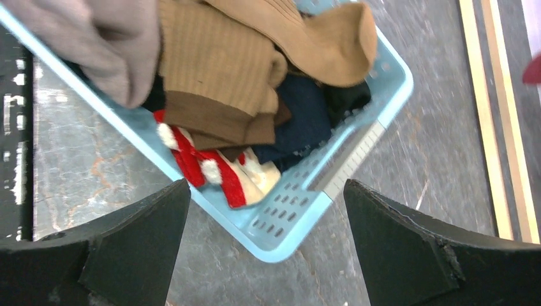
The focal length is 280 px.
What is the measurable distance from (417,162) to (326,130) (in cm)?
17.1

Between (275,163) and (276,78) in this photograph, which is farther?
(275,163)

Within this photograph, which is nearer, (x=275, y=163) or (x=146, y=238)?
(x=146, y=238)

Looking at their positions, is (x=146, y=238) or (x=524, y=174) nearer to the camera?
(x=146, y=238)

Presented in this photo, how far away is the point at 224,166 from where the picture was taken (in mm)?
233

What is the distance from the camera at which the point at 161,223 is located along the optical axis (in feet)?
0.36

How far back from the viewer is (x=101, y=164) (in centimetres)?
22.4

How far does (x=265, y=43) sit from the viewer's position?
0.21 metres

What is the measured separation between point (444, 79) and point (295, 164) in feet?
0.90

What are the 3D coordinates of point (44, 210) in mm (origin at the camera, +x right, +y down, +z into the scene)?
(-170, 42, 206)

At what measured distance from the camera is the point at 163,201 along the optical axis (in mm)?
112

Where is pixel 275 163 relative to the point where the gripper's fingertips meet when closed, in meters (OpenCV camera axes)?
(0.007, -0.008, 0.114)

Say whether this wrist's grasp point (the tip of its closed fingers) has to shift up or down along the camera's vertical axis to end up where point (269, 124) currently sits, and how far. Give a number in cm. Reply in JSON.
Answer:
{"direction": "up", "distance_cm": 4.1}

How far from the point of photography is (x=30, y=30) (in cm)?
17.3

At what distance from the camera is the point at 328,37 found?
0.25m

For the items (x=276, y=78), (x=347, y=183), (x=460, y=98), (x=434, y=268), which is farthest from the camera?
(x=460, y=98)

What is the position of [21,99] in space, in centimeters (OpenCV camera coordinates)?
(-19.0, -4.2, 21.0)

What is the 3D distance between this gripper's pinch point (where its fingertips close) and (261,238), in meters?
0.07

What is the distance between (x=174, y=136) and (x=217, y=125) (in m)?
0.04

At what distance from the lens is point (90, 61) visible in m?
0.18

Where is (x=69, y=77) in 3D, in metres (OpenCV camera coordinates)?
(-0.110, -0.042, 0.151)

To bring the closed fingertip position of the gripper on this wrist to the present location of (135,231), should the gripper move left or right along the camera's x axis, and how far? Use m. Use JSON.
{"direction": "left", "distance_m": 0.042}

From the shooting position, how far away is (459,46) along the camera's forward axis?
1.348 ft

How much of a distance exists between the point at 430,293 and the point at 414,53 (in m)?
0.38

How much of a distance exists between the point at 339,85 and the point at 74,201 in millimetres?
237

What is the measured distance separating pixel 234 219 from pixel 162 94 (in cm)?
12.5

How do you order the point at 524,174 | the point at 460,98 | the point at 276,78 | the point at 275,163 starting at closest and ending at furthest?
the point at 276,78
the point at 275,163
the point at 524,174
the point at 460,98
